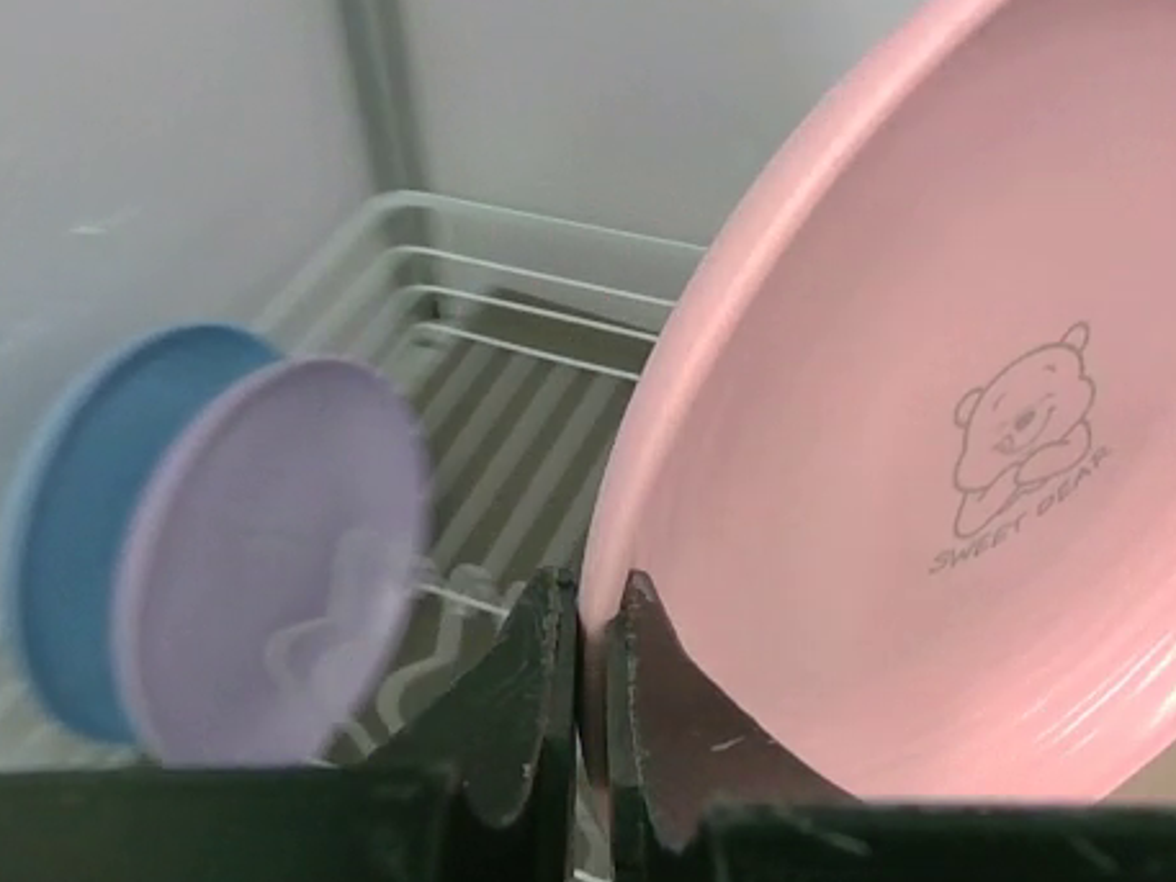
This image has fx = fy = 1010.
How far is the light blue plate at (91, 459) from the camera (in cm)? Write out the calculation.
Real size ~ 16.6 cm
Opposite edges: (38, 697), (182, 328)
Size in the image = sqrt((182 - 38)**2 + (697 - 328)**2) = 396 px
Depth = focal length * real size / size in the image = 1010 * 16.6 / 396 = 42.3 cm
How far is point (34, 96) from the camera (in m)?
0.407
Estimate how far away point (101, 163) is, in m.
0.449
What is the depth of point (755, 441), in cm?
14.9
